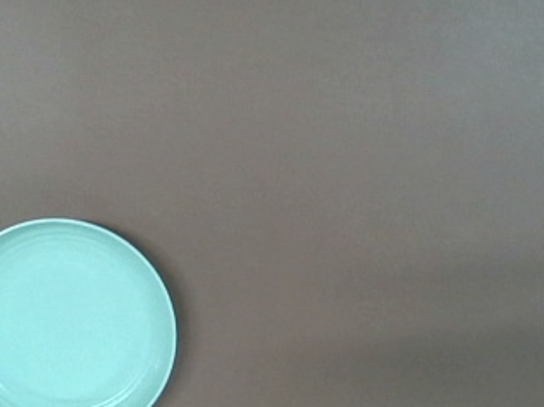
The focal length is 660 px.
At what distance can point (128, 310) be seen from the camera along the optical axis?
55.4cm

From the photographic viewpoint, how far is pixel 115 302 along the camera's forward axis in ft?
1.81

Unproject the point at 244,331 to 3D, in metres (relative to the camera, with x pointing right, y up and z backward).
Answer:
(-0.025, -0.112, -0.574)

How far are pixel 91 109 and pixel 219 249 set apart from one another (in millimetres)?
159

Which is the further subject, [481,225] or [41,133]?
[481,225]

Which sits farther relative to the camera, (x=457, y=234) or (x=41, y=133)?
(x=457, y=234)

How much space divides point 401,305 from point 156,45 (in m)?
0.30

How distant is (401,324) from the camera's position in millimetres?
589

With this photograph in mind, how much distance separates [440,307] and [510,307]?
0.06m

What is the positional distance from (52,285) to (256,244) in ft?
0.59

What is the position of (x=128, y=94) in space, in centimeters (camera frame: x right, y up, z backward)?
(-11.9, 9.0, -54.1)

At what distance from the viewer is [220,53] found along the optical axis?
546 mm

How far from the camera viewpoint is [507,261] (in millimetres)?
594

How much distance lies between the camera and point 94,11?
53.0 cm

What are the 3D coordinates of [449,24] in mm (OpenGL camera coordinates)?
(141, 145, -566)

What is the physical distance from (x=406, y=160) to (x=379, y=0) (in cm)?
13.2

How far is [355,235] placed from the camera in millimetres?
576

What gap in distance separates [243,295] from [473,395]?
22.4 centimetres

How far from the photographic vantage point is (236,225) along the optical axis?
1.846ft

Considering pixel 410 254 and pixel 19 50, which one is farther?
pixel 410 254

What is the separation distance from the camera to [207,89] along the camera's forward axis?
21.58 inches
